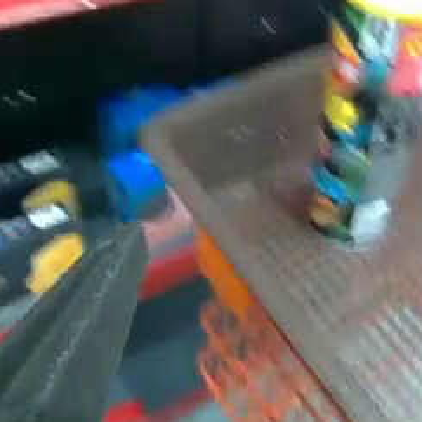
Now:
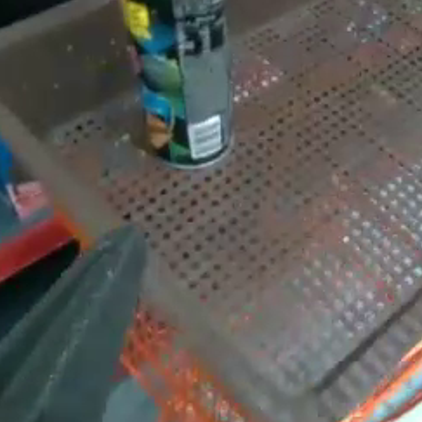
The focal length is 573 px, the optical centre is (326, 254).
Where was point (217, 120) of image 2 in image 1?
[383, 209]
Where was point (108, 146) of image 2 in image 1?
[264, 211]
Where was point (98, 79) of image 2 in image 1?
[262, 147]
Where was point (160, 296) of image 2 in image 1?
[345, 392]
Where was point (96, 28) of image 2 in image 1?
[271, 102]
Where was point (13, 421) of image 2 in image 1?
on the gripper
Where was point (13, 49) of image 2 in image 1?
[199, 119]
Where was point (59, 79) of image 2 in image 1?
[231, 146]
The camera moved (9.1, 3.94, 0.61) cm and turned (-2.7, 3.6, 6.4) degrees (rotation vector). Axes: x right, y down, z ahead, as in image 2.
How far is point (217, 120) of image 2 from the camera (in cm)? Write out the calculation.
Same point in image 1: (383, 209)
Lens distortion: small
With the camera's turn undone = (383, 209) rotated by (2.7, -3.6, -6.4) degrees = (340, 178)
Parallax in x = 340 - 217 = 123 px
Pixels from centre = 340 - 326 = 14 px
Depth = (focal length · move right - pixels from centre · move ahead) / parallax = (573 · 9.1 - 14 · 0.61) / 123 = (5214.3 - 8.54) / 123 = 5205.76 / 123 = 42.3 cm
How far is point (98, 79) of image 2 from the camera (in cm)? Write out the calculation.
Same point in image 1: (262, 147)
Lens distortion: small
With the camera's turn undone = (262, 147) rotated by (2.7, -3.6, -6.4) degrees = (211, 128)
Parallax in x = 211 - 98 = 113 px
Pixels from centre = 211 - 326 = -115 px
Depth = (focal length · move right - pixels from centre · move ahead) / parallax = (573 · 9.1 - (-115) · 0.61) / 113 = (5214.3 - (-70.15)) / 113 = 5284.45 / 113 = 46.8 cm
